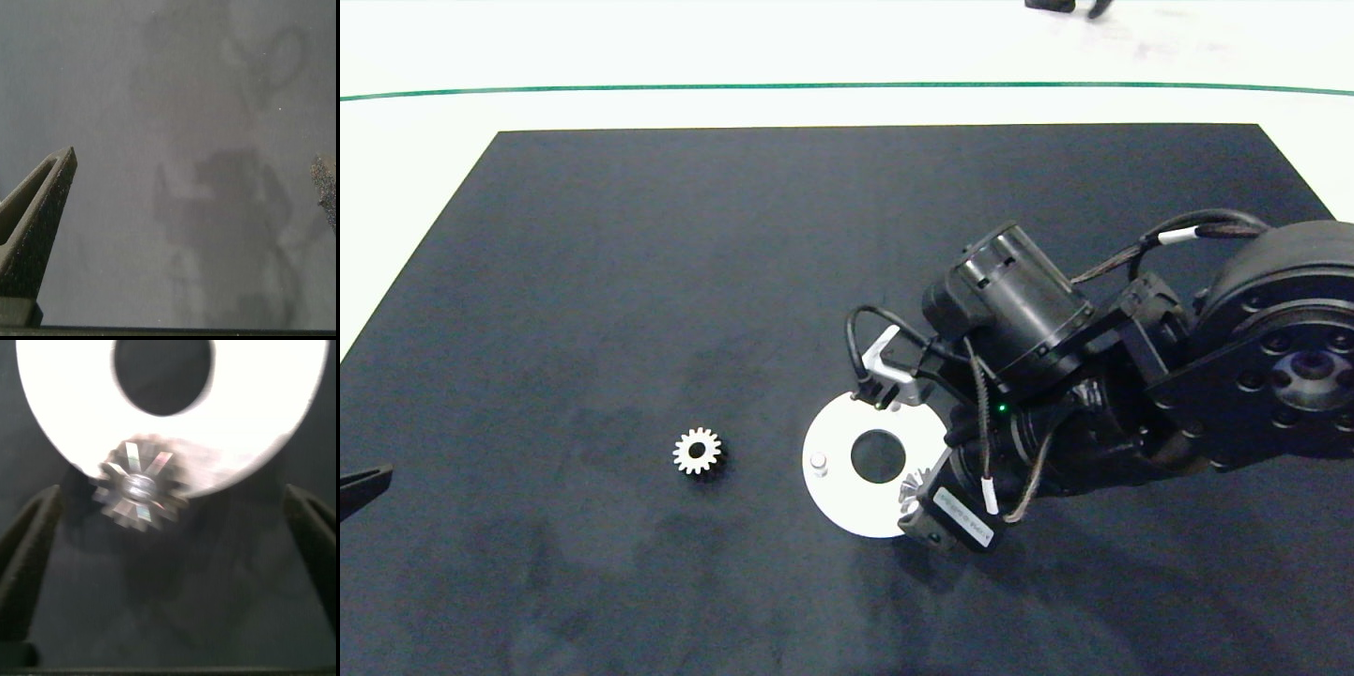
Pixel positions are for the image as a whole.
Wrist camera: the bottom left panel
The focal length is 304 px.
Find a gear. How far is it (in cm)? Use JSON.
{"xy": [140, 487], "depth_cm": 12.6}
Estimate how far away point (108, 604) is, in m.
0.208
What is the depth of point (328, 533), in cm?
9.4
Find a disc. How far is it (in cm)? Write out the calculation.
Position in the image: (251, 424)
Opposite edges: (35, 418), (302, 418)
Size in the image = 302 - 35 = 267 px
Physical size ≈ 13.0 cm
Depth = focal length · physical size / size in the image = 304 · 13.0 / 267 = 14.8 cm
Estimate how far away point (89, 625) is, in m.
0.217
